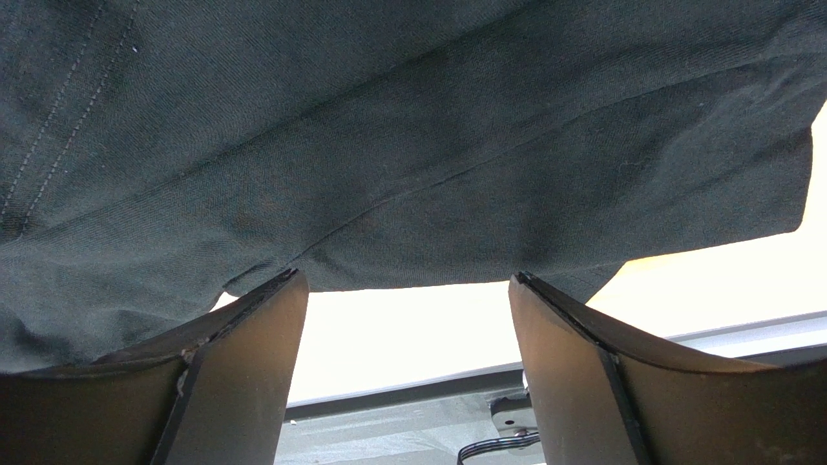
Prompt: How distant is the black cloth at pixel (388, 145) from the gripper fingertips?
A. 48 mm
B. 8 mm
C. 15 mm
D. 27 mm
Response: A

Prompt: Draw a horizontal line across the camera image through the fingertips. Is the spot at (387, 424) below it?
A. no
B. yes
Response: B

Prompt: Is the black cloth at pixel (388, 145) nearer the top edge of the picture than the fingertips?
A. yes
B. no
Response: A

